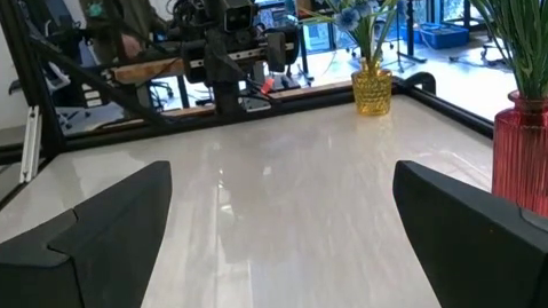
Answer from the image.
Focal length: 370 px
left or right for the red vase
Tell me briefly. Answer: Looks like right.
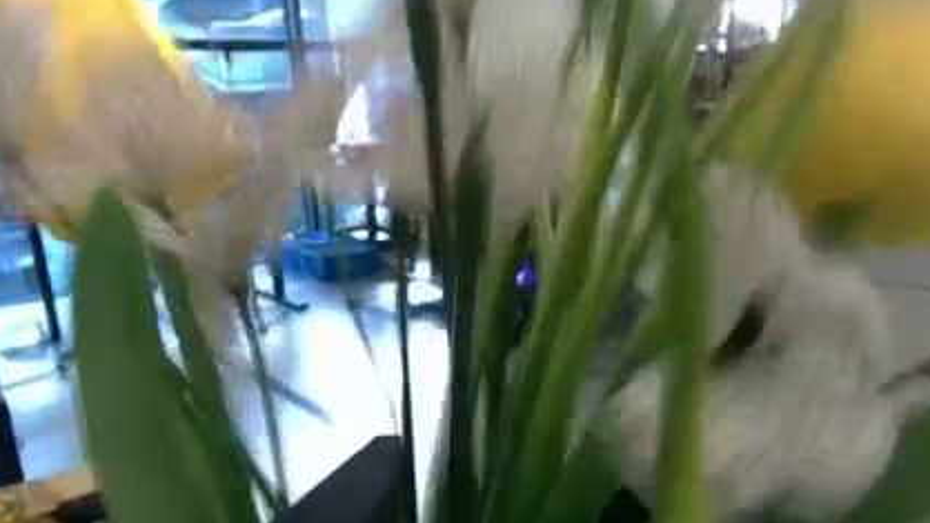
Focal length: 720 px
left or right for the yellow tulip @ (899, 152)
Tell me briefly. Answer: Looks like right.
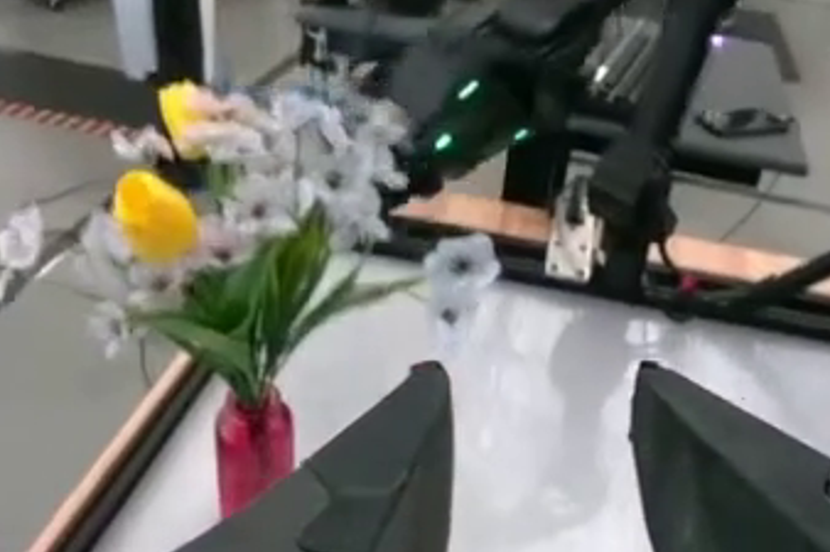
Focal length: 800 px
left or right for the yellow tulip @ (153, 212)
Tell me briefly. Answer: Looks like left.
